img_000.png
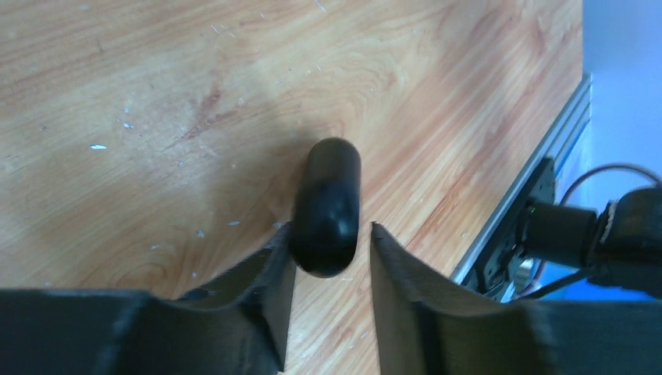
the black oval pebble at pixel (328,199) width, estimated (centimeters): 2
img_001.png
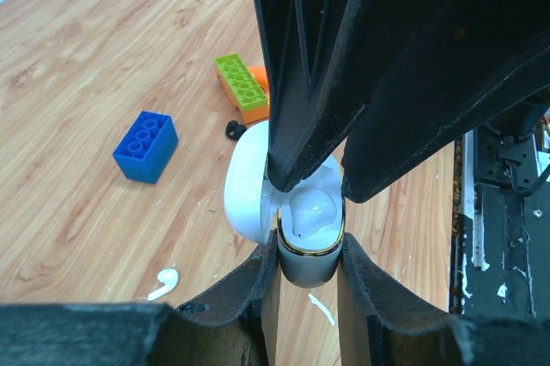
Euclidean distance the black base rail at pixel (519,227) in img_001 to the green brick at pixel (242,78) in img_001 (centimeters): 36
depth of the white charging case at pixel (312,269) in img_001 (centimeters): 12
